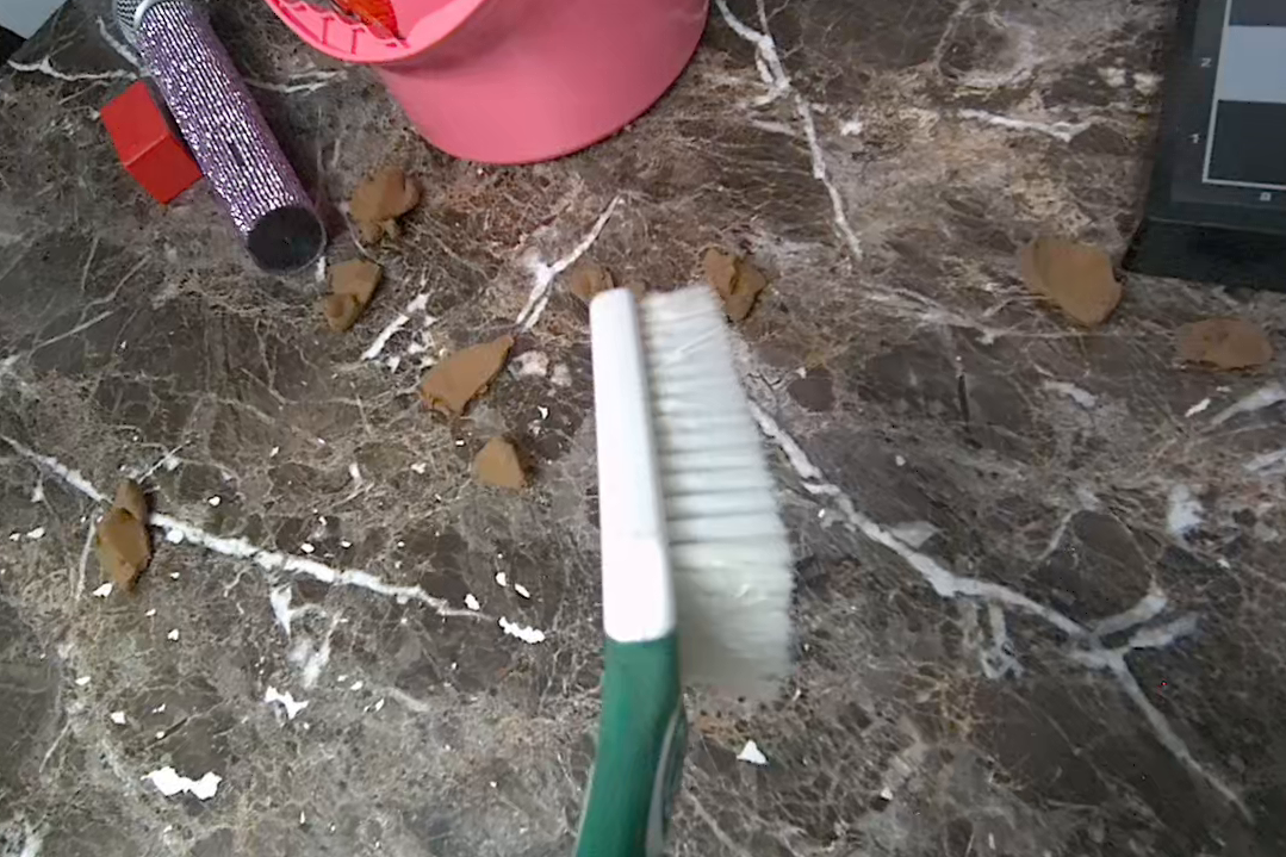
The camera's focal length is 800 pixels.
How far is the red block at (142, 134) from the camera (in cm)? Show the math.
Physical span ≈ 6.1 cm
Edges: (118, 96), (178, 193)
Span in the image = √((178 − 118)² + (193 − 96)²) = 114 px
Distance = focal length × physical span ÷ span in the image = 800 × 6.1 ÷ 114 = 42.8 cm
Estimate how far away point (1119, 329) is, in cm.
26.8
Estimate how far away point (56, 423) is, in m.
0.387
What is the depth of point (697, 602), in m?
0.116
